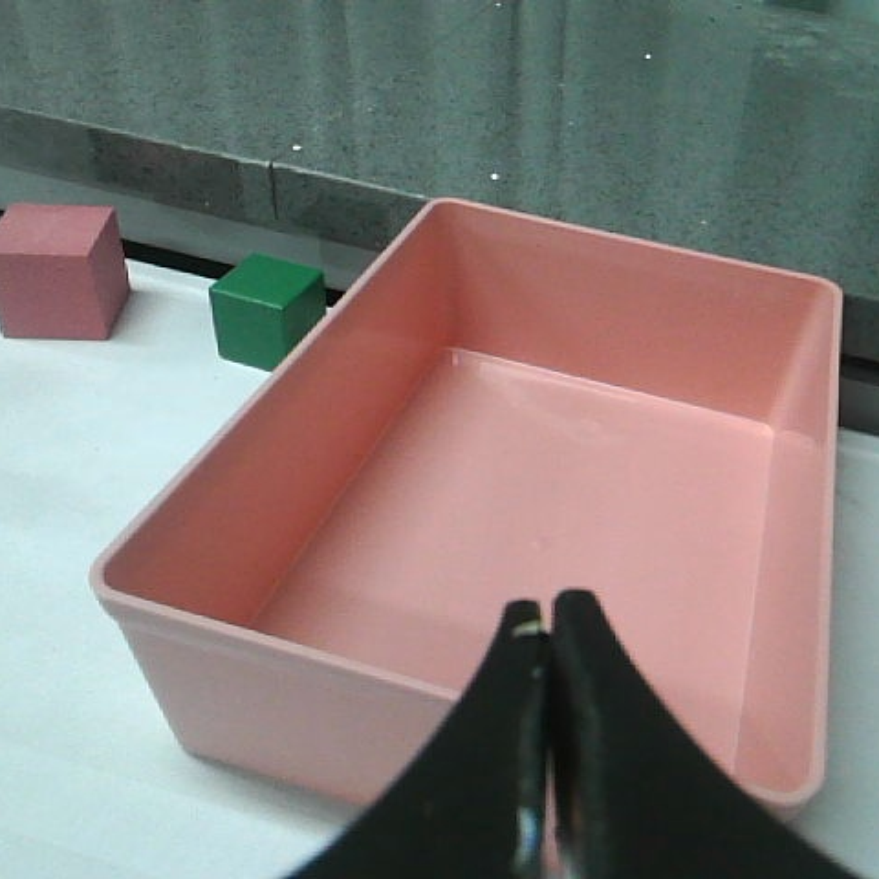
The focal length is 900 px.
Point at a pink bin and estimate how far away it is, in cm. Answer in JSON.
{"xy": [541, 407], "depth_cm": 54.6}
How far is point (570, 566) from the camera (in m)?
0.449
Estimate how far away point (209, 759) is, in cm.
35.8
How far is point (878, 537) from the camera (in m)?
0.496
